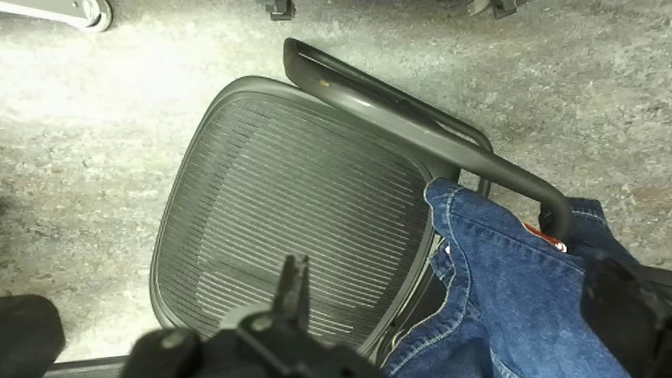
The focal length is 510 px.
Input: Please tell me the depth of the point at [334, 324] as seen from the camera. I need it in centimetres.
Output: Maybe 95.7cm.
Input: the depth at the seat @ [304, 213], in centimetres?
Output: That's 90.5cm.
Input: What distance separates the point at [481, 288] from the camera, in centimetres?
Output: I'd say 53.4cm.
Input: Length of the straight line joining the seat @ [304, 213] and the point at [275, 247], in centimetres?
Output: Somewhere around 8.5cm.
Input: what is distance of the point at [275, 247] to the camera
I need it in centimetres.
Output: Roughly 92.4cm.
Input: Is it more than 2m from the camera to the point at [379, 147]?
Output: No
